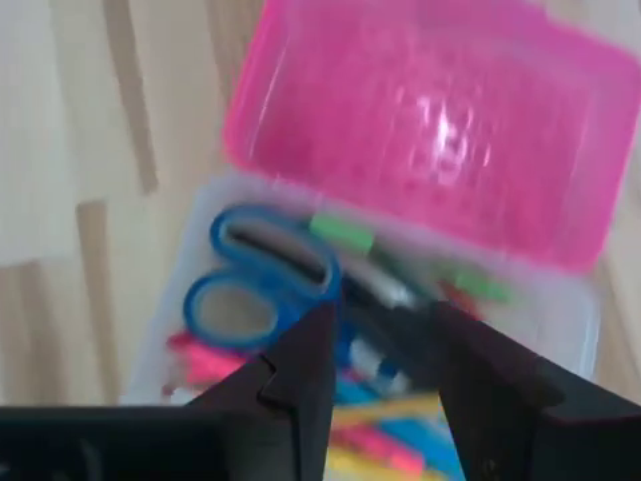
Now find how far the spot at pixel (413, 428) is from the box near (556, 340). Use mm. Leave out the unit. 110
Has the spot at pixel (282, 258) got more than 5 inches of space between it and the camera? yes
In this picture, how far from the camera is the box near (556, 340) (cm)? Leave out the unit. 25.4
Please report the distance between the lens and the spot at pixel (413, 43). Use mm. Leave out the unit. 283
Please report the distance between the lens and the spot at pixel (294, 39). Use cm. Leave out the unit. 27.5
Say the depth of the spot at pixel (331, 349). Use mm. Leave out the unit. 90
